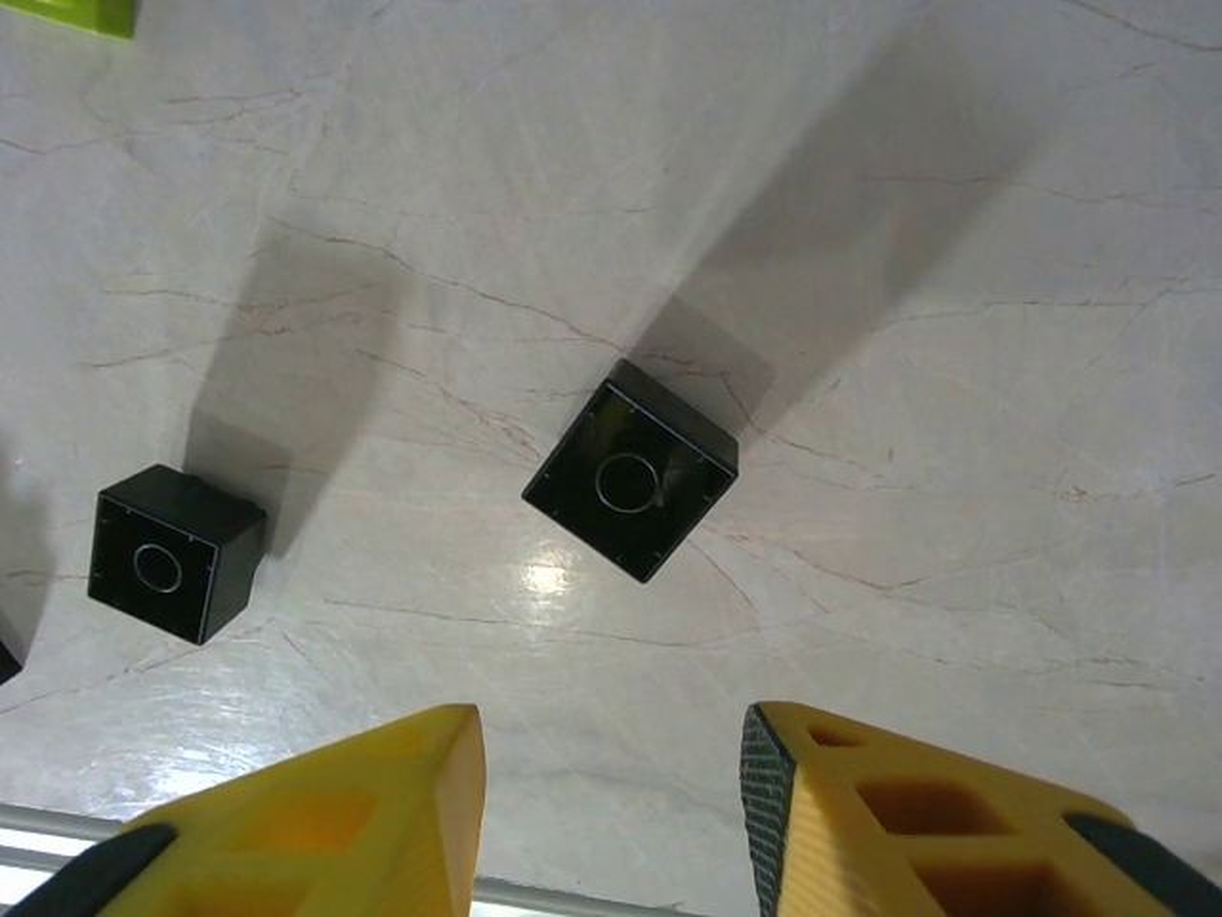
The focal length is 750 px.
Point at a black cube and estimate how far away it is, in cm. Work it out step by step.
Position in the image: (631, 469)
Edges: (587, 543), (686, 405)
Size in pixels = √((686 - 587)² + (543 - 405)²) = 170 px
True size ≈ 3.4 cm
Distance from the camera = focal length · true size / size in pixels = 750 · 3.4 / 170 = 15.0 cm
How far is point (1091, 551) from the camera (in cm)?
16.0
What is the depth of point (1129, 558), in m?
0.159
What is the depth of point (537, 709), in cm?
20.2
